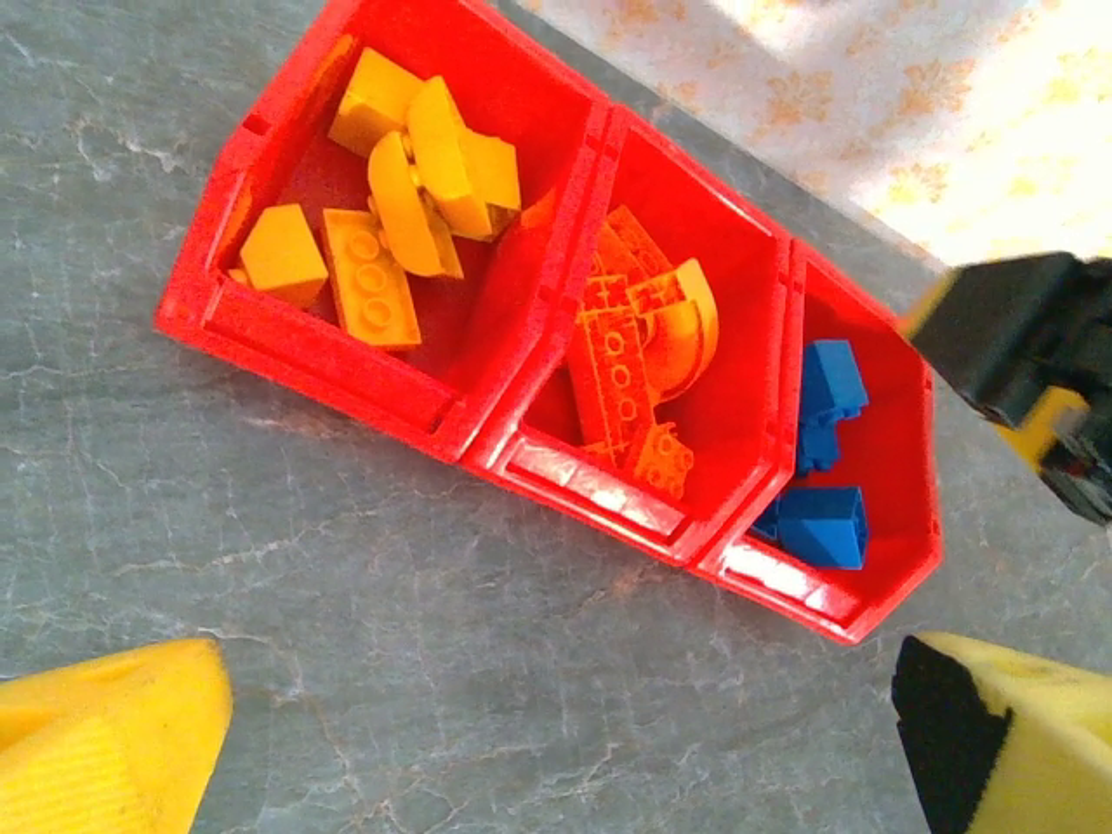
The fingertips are 18.9 centimeters off the tabletop.
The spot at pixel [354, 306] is 1.7 centimeters above the tabletop.
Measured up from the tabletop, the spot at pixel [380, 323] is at 1.8 centimeters.
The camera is 27.4 centimeters above the tabletop.
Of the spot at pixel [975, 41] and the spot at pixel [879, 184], the spot at pixel [879, 184] is lower.
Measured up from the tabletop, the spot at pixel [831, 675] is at 0.0 centimeters.
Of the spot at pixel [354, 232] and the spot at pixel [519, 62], the spot at pixel [519, 62] is higher.
